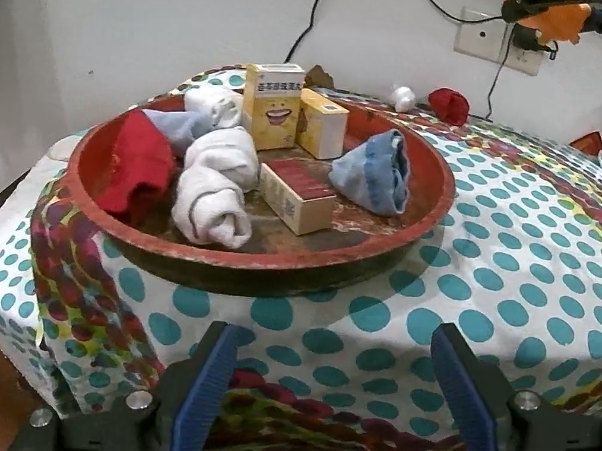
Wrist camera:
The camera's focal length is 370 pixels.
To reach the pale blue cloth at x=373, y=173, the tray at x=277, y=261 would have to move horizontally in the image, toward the right.
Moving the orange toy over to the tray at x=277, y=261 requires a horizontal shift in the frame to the left.
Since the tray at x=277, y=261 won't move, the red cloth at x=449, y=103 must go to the left in the image to meet it.
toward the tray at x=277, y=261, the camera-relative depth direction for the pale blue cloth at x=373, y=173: closer
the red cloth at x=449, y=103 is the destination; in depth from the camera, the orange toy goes farther
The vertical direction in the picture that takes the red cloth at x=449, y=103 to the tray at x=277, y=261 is down.
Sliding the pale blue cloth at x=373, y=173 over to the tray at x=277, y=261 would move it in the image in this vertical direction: down.
